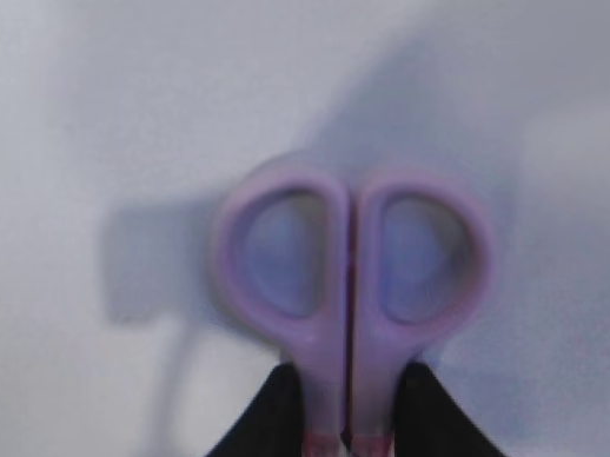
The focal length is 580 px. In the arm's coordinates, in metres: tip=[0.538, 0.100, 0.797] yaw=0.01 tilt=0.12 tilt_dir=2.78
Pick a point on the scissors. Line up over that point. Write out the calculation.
Scissors: pixel (351, 389)
Where the gripper would land: (347, 381)
Offset right in the image ≈ 0.001 m
Offset up in the image ≈ 0.001 m
Image right, in the arm's axes = (cos(yaw), sin(yaw)) = (cos(0.01), sin(0.01)) = (1.000, 0.010)
Image up, in the arm's axes = (-sin(yaw), cos(yaw)) = (-0.010, 1.000)
Move = offset right × image right + offset up × image up = 0.001 × (1.000, 0.010) + 0.001 × (-0.010, 1.000) = (0.001, 0.001) m
Target = tip + move = (0.538, 0.100) + (0.001, 0.001) = (0.539, 0.101) m
Length of the move = √(0.001² + 0.001²) = 0.001 m
Lined up before moving (within 0.02 m)? 0.001 < 0.02, so yes
